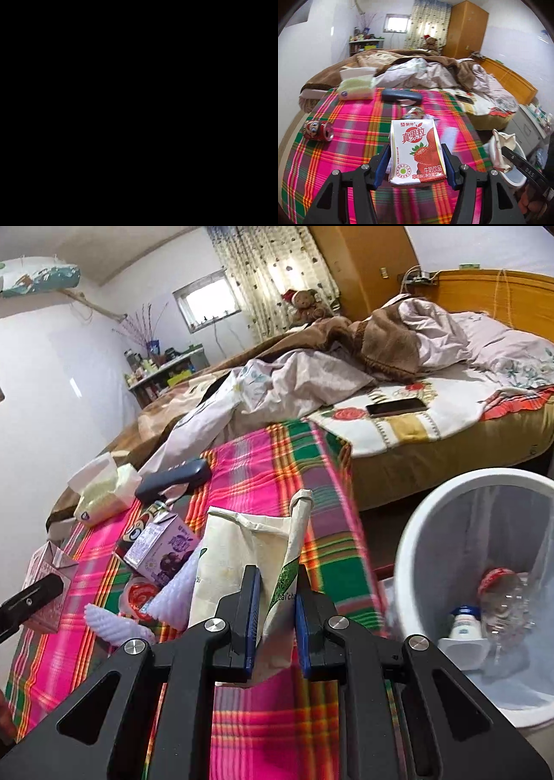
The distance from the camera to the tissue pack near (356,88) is 302 millimeters.
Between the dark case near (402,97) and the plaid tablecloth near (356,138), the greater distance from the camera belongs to the dark case.
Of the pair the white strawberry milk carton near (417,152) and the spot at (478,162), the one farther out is the spot at (478,162).
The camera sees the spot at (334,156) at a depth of 176 millimeters.
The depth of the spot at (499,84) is 943 millimeters.
